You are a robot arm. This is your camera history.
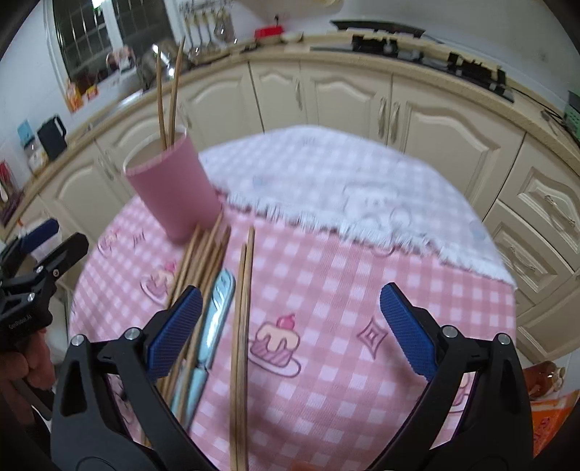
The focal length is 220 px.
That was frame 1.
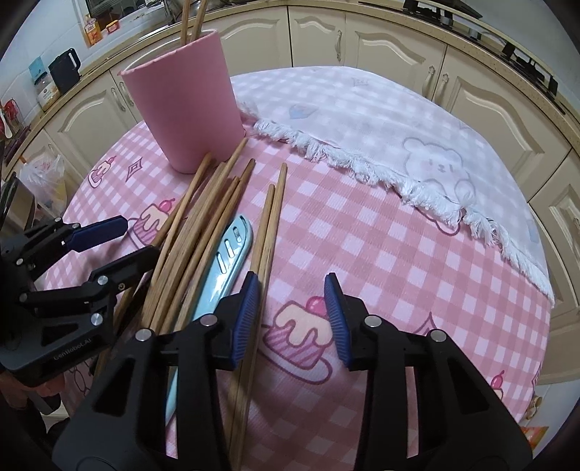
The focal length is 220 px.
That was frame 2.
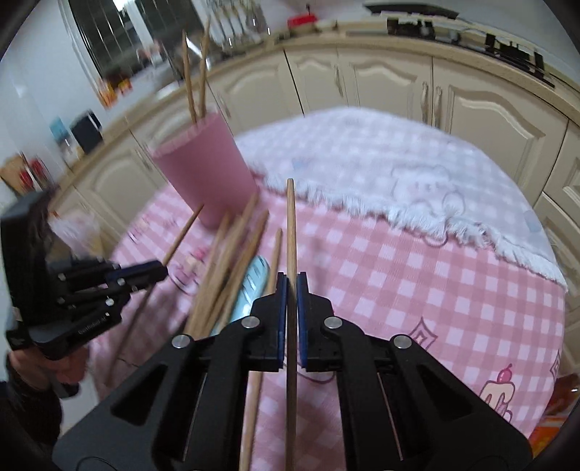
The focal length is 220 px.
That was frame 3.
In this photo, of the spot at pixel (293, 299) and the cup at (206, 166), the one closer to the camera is the spot at pixel (293, 299).
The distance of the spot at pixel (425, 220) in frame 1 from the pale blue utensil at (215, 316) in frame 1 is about 9in.
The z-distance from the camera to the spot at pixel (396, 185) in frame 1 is 10in.
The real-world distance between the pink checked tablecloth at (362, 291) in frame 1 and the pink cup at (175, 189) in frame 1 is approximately 8in.
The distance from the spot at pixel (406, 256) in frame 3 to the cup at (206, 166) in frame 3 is 7in.
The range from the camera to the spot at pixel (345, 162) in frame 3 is 10in.
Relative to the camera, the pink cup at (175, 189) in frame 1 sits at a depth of 8in.
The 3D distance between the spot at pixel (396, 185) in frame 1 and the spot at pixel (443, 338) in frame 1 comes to 9in.
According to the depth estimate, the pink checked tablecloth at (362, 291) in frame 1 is 7in from the camera.
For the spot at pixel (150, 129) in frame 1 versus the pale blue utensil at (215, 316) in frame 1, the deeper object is the spot at pixel (150, 129) in frame 1.
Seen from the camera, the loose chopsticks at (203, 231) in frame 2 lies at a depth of 6in.
